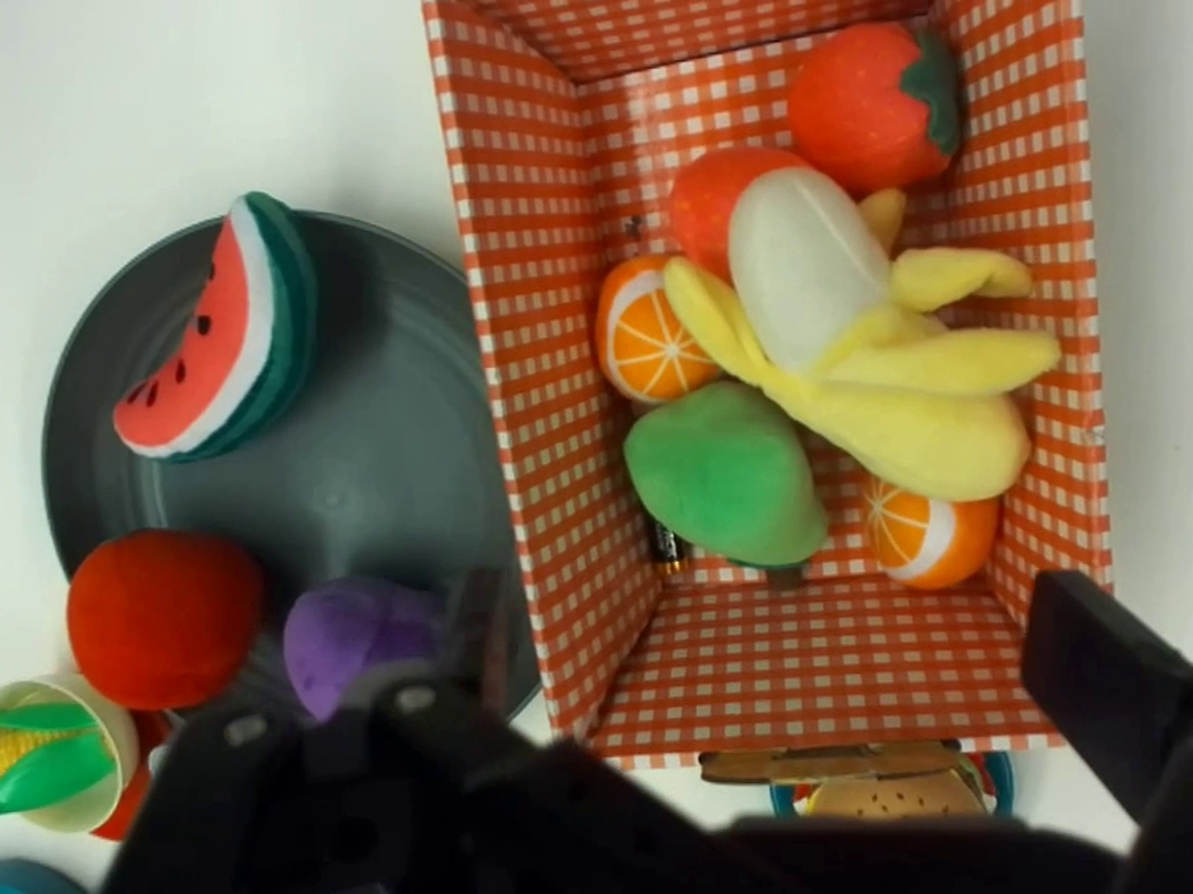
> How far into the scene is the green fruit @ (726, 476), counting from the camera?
That's 33.3 centimetres.
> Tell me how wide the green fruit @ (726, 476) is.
roughly 5.8 centimetres
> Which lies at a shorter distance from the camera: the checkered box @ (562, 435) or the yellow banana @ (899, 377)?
The yellow banana is closest.
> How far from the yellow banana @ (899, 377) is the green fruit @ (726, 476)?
Close to 7.2 centimetres.
